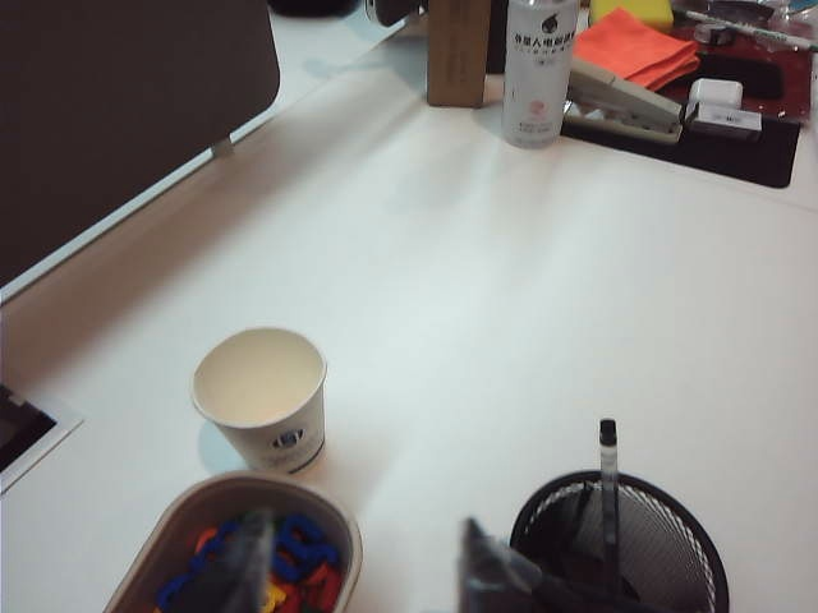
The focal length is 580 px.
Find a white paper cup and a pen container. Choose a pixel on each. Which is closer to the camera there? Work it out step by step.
White paper cup: at (260, 383), depth ≈ 34.4 cm
Pen container: at (671, 568), depth ≈ 26.9 cm
Depths: 26.9 < 34.4
Closer to the camera: pen container
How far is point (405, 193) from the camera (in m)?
0.588
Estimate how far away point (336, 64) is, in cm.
78.2
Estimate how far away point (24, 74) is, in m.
0.420
